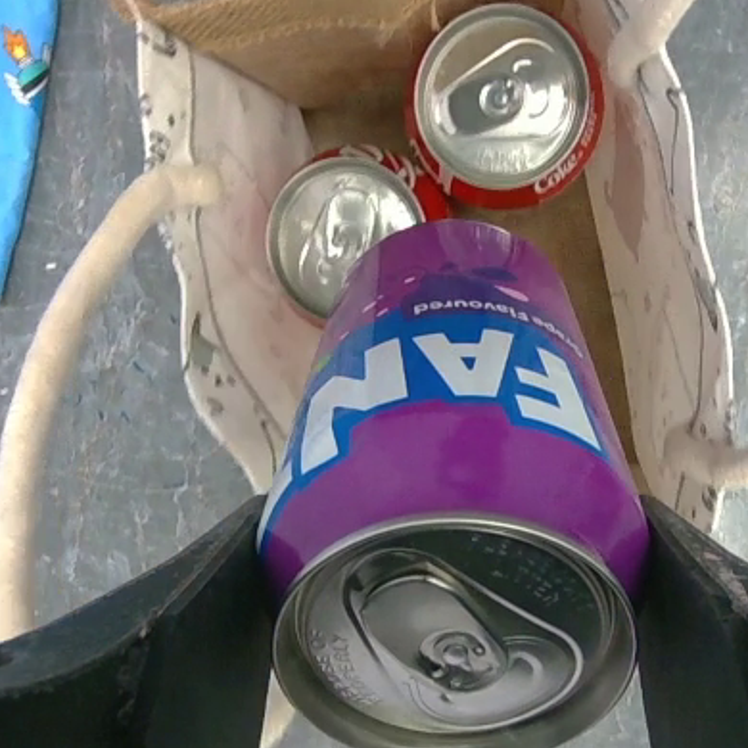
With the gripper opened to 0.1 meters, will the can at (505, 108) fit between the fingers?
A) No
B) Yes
B
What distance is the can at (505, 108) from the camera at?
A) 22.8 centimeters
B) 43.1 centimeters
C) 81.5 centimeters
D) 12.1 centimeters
A
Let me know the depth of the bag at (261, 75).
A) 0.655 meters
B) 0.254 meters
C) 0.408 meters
B
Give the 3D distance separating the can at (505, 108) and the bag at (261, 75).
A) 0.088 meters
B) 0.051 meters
A
